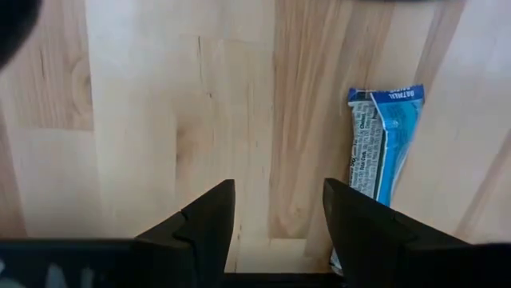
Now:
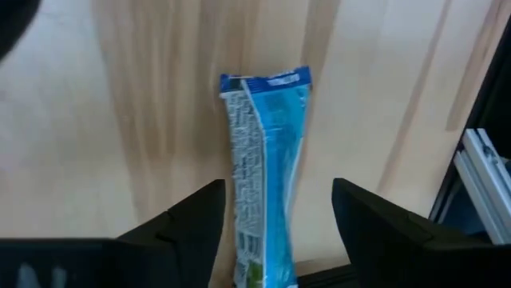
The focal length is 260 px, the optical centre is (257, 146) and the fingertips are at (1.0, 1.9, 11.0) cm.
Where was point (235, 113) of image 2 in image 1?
[360, 117]
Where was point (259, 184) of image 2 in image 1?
[373, 174]
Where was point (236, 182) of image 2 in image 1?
[353, 172]
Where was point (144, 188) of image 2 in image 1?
[279, 169]
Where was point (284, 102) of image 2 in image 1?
[402, 111]
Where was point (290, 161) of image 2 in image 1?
[401, 158]
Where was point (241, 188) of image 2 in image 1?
[357, 177]
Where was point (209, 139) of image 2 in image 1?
[332, 137]
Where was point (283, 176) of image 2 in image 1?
[395, 169]
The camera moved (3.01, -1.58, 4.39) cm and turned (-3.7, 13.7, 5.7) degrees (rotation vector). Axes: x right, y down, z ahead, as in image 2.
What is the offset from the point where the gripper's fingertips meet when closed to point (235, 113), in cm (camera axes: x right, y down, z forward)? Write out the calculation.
Same point in image 1: (360, 117)
Lens distortion: small
Corrected for the turn = (360, 117) rotated by (3.7, -13.7, -5.7) degrees = (290, 95)
Shift in x = 290 - 235 = 55 px
Pixels from centre = 290 - 257 = 33 px
Depth = (focal length · move right - pixels from centre · move ahead) / shift = (260 · 3.01 - 33 · 4.39) / 55 = (782.6 - 144.87) / 55 = 637.73 / 55 = 11.6 cm
Right of the camera = (x - centre x) · depth / focal length = (235 - 257) · 11.6 / 260 = -1.0 cm
Down from the camera = (y - centre y) · depth / focal length = (113 - 146) · 11.6 / 260 = -1.5 cm
Offset = (right, down, depth) - fingertips = (-1.0, -1.5, 11.6) - (1.0, 1.9, 11.0) = (-2.0, -3.4, 0.6) cm
Would the fingertips close on that exact spot? no
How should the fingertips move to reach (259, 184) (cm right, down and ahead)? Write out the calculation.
Same point in image 1: (373, 174)
Lens distortion: small
Corrected for the turn = (373, 174) rotated by (3.7, -13.7, -5.7) degrees = (305, 148)
Shift in x = 305 - 259 = 46 px
Pixels from centre = 305 - 257 = 48 px
Depth = (focal length · move right - pixels from centre · move ahead) / shift = (260 · 3.01 - 48 · 4.39) / 46 = (782.6 - 210.72) / 46 = 571.88 / 46 = 12.4 cm
Right of the camera = (x - centre x) · depth / focal length = (259 - 257) · 12.4 / 260 = 0.1 cm
Down from the camera = (y - centre y) · depth / focal length = (184 - 146) · 12.4 / 260 = 1.8 cm
Offset = (right, down, depth) - fingertips = (0.1, 1.8, 12.4) - (1.0, 1.9, 11.0) = (-0.9, -0.1, 1.4) cm
Would the fingertips close on that exact spot? maybe
